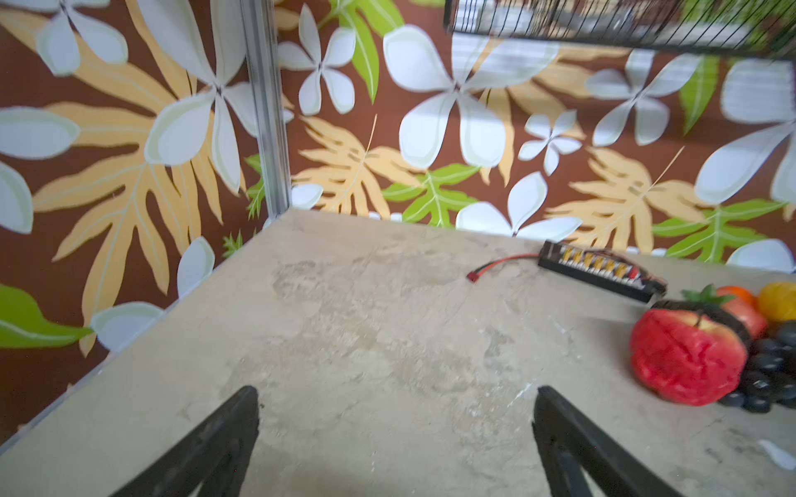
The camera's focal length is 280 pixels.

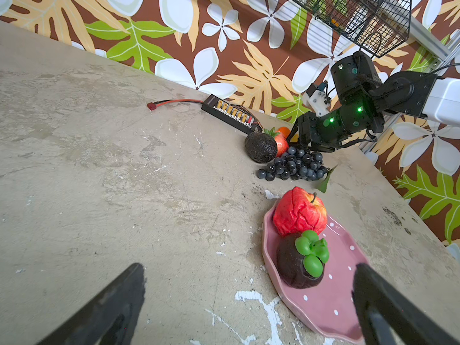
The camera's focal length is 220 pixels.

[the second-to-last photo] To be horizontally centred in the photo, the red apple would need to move left.
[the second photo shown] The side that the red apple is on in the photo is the right.
